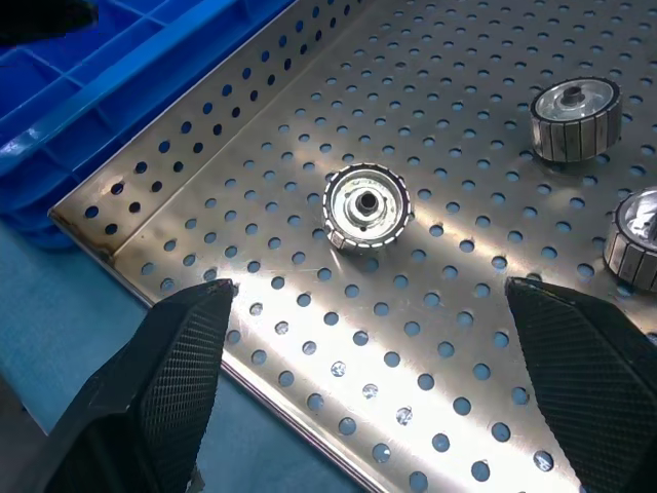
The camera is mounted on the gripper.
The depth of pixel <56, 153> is 18.4cm.
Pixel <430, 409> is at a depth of 16.5cm.
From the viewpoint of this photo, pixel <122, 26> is 27.1cm away.
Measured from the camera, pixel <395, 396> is 16.9cm away.
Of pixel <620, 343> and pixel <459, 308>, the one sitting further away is pixel <459, 308>.
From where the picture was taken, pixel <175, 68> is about 21.0cm away.
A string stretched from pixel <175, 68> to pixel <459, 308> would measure 18.6cm.
